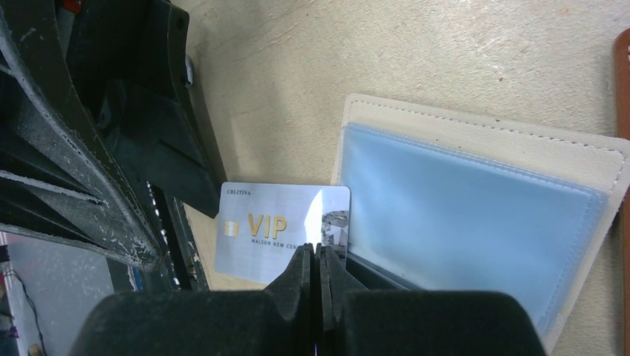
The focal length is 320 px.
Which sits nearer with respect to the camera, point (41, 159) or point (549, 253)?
point (549, 253)

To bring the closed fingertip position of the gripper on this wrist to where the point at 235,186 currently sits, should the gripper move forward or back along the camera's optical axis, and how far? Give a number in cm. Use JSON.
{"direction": "forward", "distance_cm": 4.7}

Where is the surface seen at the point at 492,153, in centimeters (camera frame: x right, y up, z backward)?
(6.2, 1.0, -11.5)

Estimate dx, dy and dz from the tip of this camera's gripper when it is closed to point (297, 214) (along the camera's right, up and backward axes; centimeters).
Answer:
(-1.0, 1.9, -2.1)

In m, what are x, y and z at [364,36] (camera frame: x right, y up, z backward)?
(0.020, 0.066, -0.147)

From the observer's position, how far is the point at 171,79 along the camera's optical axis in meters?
0.176

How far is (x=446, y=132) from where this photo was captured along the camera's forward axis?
0.123m

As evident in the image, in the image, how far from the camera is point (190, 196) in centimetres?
19.5

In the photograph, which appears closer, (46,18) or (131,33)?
(46,18)

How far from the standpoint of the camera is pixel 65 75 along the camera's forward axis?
4.47 inches

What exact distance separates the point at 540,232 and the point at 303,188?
0.103 meters

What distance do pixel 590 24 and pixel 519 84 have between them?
2.5 centimetres

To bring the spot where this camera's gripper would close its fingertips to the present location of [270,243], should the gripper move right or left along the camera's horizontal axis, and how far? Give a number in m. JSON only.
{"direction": "left", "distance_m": 0.025}

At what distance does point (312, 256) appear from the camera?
0.402 feet

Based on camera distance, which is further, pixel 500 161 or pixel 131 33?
pixel 131 33

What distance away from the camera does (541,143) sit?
10.5cm

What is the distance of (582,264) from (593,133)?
41mm

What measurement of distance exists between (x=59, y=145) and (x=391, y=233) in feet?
0.444

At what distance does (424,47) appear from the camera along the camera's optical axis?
0.132 m

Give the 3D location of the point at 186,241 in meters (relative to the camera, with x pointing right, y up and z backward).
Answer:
(-0.104, -0.047, -0.250)

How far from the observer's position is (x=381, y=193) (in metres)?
0.139

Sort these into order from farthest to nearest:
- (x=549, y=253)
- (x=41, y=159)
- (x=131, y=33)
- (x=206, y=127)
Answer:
(x=206, y=127) → (x=131, y=33) → (x=41, y=159) → (x=549, y=253)

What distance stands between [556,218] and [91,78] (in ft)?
0.671

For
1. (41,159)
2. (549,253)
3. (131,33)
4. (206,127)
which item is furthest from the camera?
(206,127)

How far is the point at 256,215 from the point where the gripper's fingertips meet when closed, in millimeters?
52

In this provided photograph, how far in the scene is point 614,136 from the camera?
100mm

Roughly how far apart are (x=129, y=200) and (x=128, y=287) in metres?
0.214
